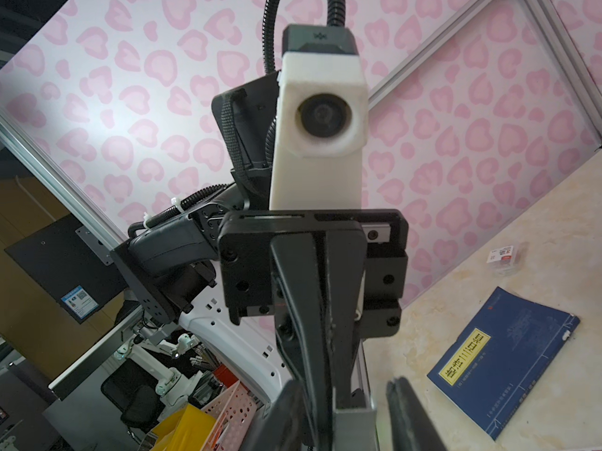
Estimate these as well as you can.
Question: Depth of pixel (397, 158) from the viewer, in centimetres? Tell me briefly.
Answer: Close to 71.2 cm.

Question: Depth of pixel (437, 243) from the viewer, in centimetres? Answer in a sentence.
Answer: It's about 74.6 cm away.

Question: Estimate depth: pixel (598, 268). (in centimetres) Answer in a sentence.
Answer: Pixel (598, 268) sits about 39.6 cm away.

Question: Can you tell how far pixel (288, 225) is from the camera, in centimetres? Tell me briefly.
Answer: About 15.6 cm.

Question: So how far away from us is pixel (325, 124) in this picture, in centimetres? Tell me briefly.
Answer: Roughly 12.6 cm.

Question: Please determine whether pixel (382, 150) is closer to the camera than pixel (337, 364). Yes or no?
Answer: no

